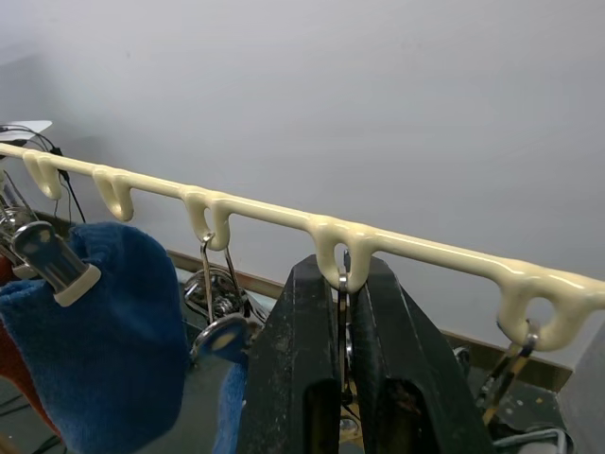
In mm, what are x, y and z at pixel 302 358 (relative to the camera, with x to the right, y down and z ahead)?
(0, 23, 62)

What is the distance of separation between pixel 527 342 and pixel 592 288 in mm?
18

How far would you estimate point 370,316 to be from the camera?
7.2 centimetres

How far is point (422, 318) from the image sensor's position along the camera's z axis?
7.2 centimetres

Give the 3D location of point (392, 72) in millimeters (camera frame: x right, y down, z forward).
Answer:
(162, -272, 672)

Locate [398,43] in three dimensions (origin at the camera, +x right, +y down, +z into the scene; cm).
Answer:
(16.6, -31.2, 64.4)

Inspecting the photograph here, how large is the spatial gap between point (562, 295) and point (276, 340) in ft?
0.183

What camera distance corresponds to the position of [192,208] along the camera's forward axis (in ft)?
0.327

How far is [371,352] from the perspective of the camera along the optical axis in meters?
0.067

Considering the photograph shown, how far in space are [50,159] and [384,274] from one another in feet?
0.385

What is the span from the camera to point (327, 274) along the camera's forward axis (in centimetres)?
8.2

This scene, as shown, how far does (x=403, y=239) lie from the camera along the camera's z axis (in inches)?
3.10

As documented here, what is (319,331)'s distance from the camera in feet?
0.220

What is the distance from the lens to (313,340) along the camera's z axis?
65 mm

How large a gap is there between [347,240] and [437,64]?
657 mm

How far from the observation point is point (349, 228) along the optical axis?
3.19 inches
